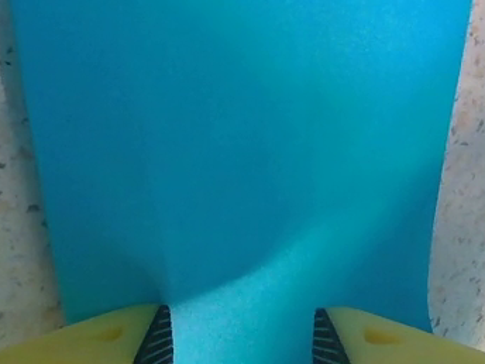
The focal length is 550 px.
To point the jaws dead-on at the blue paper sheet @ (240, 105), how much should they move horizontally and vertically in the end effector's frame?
Left: 0.001 metres, up: 0.034 metres
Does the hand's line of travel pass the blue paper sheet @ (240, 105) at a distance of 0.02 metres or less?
No
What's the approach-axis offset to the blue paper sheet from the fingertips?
0.018 metres
